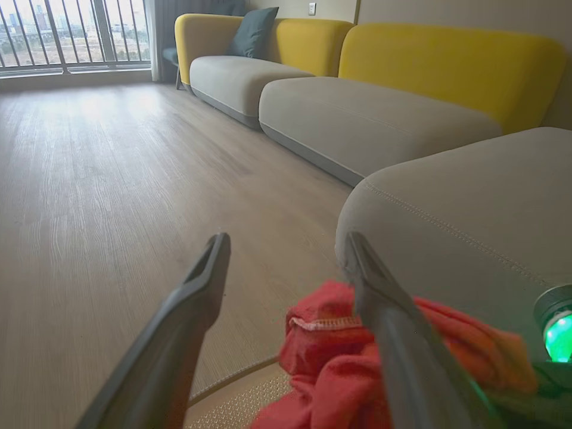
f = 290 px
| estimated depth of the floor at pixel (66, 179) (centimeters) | 126.8 |
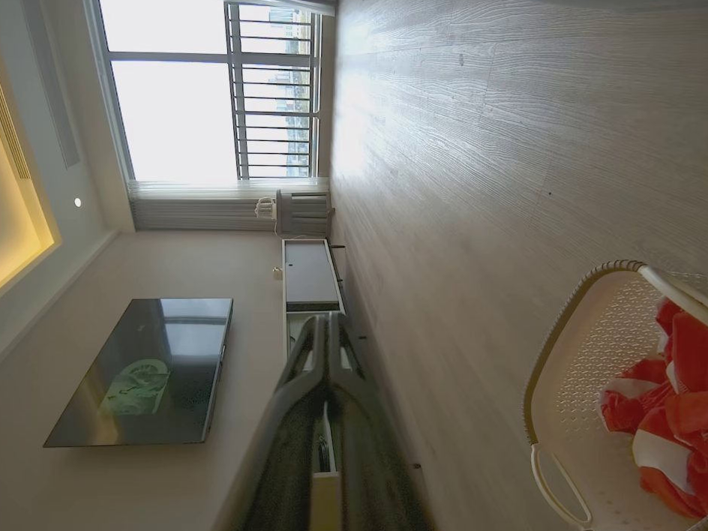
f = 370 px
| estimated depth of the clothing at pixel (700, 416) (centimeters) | 37.2 |
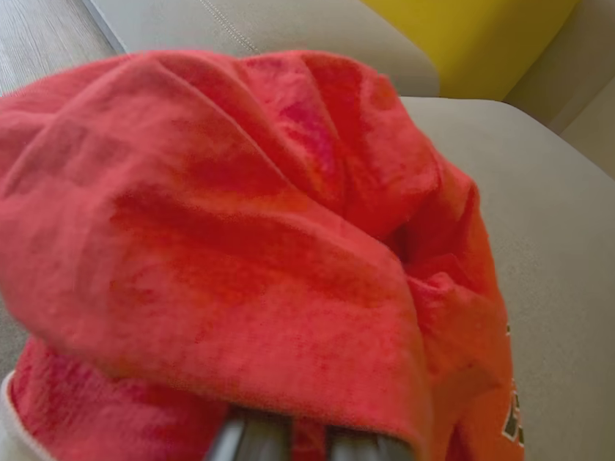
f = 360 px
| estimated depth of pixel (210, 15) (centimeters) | 58.7 |
